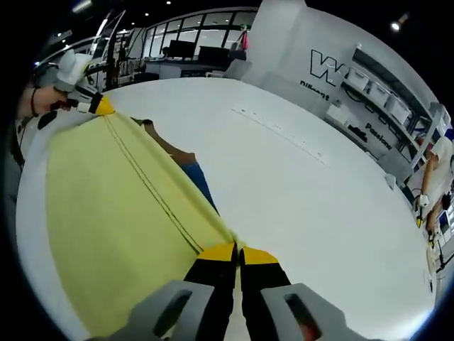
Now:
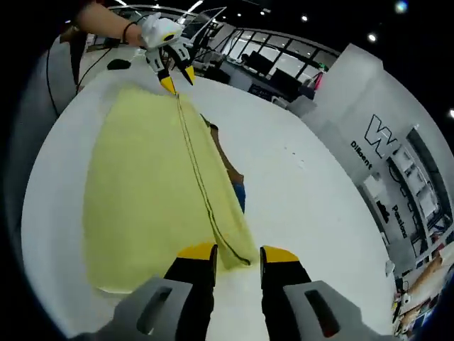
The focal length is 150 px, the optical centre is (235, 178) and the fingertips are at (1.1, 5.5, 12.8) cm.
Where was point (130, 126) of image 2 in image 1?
[70, 167]
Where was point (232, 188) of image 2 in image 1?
[184, 173]
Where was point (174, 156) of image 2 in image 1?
[114, 171]
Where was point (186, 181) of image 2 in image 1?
[134, 189]
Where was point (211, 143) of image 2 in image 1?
[146, 138]
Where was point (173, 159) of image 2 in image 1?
[115, 174]
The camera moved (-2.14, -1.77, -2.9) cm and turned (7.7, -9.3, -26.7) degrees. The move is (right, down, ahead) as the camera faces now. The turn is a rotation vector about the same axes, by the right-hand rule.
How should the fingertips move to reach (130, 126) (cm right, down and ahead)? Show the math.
Match in image 1: (70, 167)
Lens distortion: too large to triangulate
Estimated depth ~ 17.4 cm
Right of the camera ~ -15.7 cm
Down from the camera ~ -7.6 cm
From the fingertips = (right, down, depth) - fingertips = (-15.7, -7.6, 17.4) - (1.1, 5.5, 12.8) = (-16.8, -13.1, 4.6) cm
Between the fingers? no
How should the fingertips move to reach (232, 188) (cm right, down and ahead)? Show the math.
Match in image 1: (184, 173)
Lens distortion: small
With the camera's turn undone = (184, 173) rotated by (-7.7, 9.3, 26.7) degrees = (212, 176)
Disparity in x = 212 - 232 = -20 px
Pixels from centre = 212 - 235 = -23 px
Depth = (focal length * move right - pixels from centre * move ahead) / disparity = (150 * (-2.14) - (-23) * (-2.9)) / (-20) = (-321 - 66.7) / (-20) = -387.7 / (-20) = 19.4 cm
Right of the camera ~ -0.5 cm
Down from the camera ~ 1.4 cm
From the fingertips = (right, down, depth) - fingertips = (-0.5, 1.4, 19.4) - (1.1, 5.5, 12.8) = (-1.6, -4.1, 6.6) cm
Between the fingers? no
